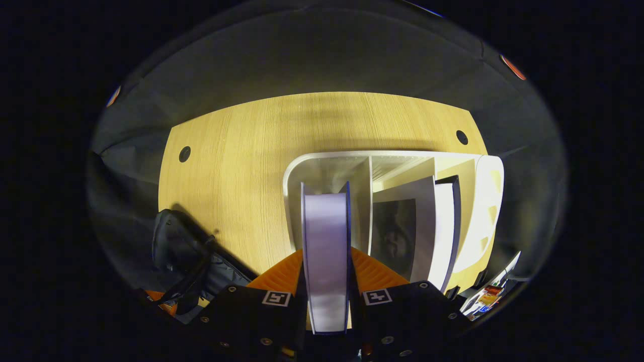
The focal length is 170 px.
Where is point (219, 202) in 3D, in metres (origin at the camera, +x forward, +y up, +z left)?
(0.327, -0.048, 0.247)

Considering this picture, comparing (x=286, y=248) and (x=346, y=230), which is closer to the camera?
(x=346, y=230)

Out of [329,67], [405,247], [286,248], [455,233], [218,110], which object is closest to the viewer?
[455,233]

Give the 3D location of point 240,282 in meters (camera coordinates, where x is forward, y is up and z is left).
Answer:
(0.276, -0.261, 0.196)

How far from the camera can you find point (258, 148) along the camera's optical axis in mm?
342

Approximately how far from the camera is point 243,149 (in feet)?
1.124

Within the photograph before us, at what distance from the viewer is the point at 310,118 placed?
0.347 metres

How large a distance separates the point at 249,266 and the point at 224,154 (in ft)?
1.033

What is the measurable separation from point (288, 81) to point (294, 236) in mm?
343

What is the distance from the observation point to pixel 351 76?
260 millimetres

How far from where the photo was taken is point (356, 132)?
338 mm

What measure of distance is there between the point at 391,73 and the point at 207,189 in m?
0.517

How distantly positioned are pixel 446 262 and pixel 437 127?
1.361ft

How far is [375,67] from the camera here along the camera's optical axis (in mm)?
214

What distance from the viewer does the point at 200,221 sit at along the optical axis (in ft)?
1.054

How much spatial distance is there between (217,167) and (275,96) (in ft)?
0.847

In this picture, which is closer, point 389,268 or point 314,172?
point 389,268

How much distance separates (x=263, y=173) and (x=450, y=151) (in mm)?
478

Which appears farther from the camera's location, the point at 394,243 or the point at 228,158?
the point at 228,158

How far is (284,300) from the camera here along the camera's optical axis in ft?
0.205

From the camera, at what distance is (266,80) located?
0.260 m

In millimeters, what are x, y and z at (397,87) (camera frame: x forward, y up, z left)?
(291, 268, -181)

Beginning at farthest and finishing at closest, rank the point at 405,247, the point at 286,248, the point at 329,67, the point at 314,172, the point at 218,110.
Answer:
the point at 218,110, the point at 286,248, the point at 329,67, the point at 314,172, the point at 405,247
